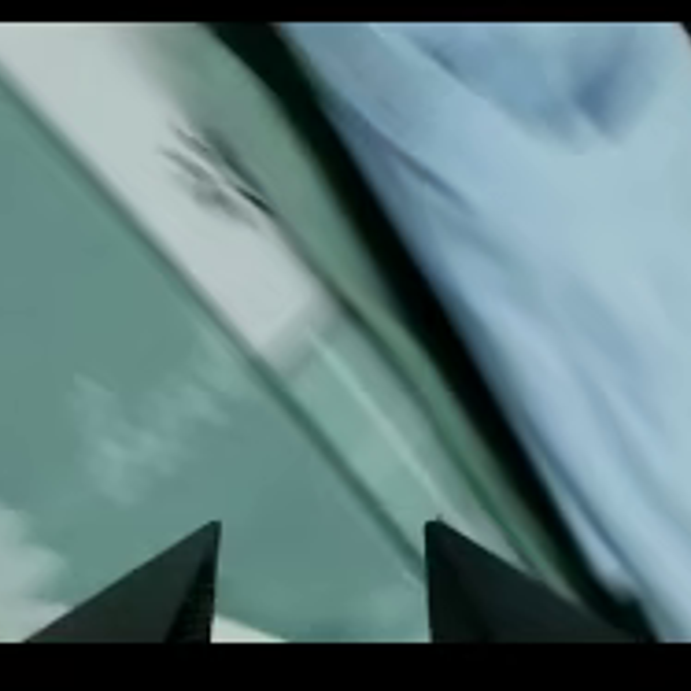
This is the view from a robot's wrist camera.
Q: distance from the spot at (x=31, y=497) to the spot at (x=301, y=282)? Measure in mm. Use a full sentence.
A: distance from the spot at (x=31, y=497) to the spot at (x=301, y=282) is roughly 146 millimeters
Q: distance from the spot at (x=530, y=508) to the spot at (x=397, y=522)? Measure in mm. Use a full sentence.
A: distance from the spot at (x=530, y=508) to the spot at (x=397, y=522) is roughly 62 millimeters
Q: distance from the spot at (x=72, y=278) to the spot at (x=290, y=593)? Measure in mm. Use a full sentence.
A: distance from the spot at (x=72, y=278) to the spot at (x=290, y=593) is roughly 168 millimeters
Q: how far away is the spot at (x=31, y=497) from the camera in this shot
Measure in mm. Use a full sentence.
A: The distance between the camera and the spot at (x=31, y=497) comes out to 348 millimeters.
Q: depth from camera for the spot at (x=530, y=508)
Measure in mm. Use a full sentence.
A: The spot at (x=530, y=508) appears at a camera distance of 394 millimeters.
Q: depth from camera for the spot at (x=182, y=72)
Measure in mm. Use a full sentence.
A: Along the camera's viewing axis, the spot at (x=182, y=72) is 356 millimeters out.
